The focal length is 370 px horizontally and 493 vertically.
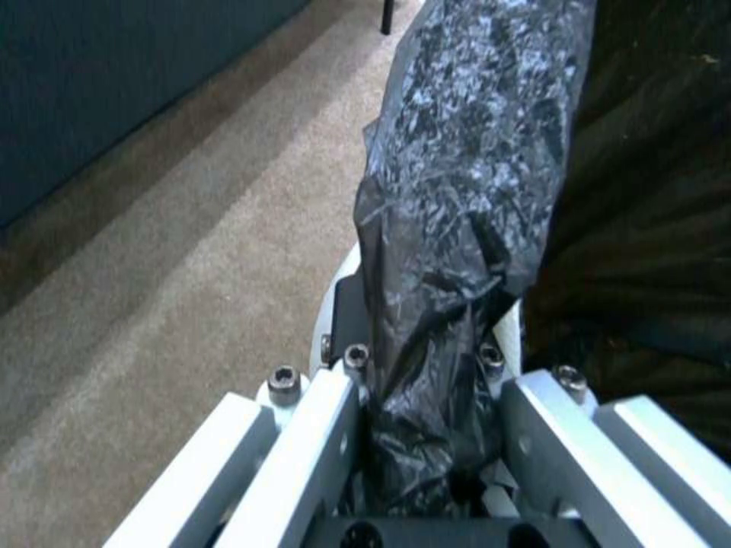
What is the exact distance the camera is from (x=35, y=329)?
1.522 ft

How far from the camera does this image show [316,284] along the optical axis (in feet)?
1.800

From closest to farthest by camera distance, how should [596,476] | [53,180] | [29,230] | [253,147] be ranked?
[596,476]
[53,180]
[29,230]
[253,147]

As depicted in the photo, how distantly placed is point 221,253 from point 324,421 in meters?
0.519

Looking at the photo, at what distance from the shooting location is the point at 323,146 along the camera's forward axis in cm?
70.0

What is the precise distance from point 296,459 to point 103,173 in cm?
67.2

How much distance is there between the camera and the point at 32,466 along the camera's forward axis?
0.393m

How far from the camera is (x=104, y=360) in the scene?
455mm

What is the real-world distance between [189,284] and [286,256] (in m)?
0.139

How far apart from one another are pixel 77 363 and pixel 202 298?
15.1 cm

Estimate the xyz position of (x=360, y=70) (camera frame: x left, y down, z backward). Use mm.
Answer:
(5, -336, -831)

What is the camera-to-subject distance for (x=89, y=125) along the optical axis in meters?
0.346

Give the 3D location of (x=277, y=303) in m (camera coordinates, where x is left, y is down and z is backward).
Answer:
(0.120, 0.034, -0.525)

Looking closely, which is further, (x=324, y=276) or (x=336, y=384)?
(x=324, y=276)

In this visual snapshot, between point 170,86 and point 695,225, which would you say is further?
point 170,86

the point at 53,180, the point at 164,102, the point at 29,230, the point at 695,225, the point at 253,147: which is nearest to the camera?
the point at 695,225

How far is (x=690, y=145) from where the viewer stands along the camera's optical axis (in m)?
0.166

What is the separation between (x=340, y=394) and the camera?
85 millimetres

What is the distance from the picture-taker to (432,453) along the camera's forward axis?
0.081 meters

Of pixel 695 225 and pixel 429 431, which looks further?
pixel 695 225

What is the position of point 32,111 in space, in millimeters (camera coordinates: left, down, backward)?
(270, -97, -304)

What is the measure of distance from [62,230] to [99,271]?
0.085m

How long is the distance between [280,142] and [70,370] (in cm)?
41.4
